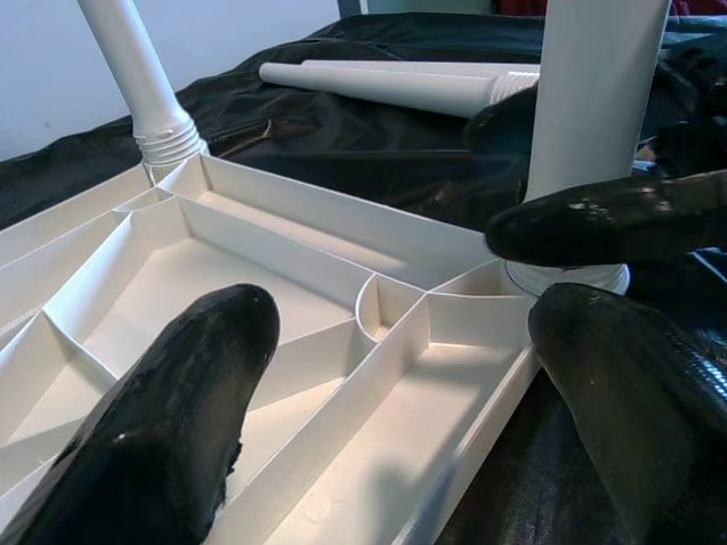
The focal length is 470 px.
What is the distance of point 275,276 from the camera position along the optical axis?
28.8 centimetres

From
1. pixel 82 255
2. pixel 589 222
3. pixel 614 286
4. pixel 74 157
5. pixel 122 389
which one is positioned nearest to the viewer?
pixel 122 389

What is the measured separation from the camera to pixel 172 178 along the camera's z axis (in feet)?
1.210

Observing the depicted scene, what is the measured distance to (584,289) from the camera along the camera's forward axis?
0.307 ft

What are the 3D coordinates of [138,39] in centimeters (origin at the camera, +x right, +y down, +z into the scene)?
(-16.5, -17.1, 33.9)

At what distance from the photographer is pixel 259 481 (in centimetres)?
16.4

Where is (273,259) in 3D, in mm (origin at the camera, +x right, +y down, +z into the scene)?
(-56, -8, 289)

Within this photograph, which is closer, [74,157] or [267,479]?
[267,479]

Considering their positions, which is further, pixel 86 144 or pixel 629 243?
pixel 86 144

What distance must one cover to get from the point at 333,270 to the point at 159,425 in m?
0.198

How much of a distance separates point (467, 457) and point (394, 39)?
2.355ft

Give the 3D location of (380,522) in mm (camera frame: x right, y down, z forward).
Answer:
(6, 92, 170)

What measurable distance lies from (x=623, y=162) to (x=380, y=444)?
14.7 cm

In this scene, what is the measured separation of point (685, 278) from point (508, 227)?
0.146 m

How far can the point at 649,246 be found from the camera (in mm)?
148

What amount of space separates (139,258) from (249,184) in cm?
9.4

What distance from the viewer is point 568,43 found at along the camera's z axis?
0.159 meters

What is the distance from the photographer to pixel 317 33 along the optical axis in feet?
2.709

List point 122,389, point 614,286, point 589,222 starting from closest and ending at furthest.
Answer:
point 122,389 < point 589,222 < point 614,286

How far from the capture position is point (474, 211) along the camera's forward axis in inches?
12.16

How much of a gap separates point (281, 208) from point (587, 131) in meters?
0.221

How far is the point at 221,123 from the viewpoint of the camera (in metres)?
0.512
